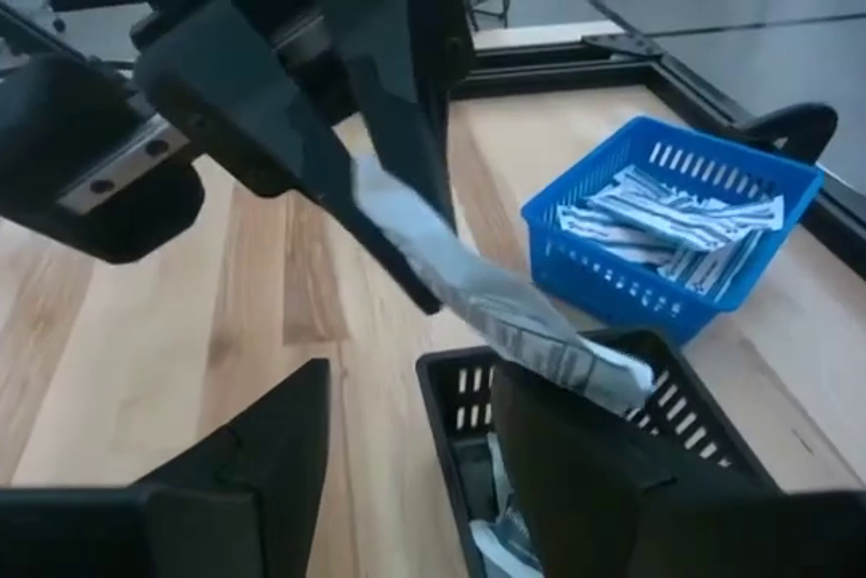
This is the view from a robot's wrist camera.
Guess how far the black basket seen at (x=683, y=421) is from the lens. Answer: 21.3 cm.
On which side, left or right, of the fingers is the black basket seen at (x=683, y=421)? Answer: Right.
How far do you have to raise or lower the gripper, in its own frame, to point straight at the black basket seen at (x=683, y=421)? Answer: Down 6.9 cm.
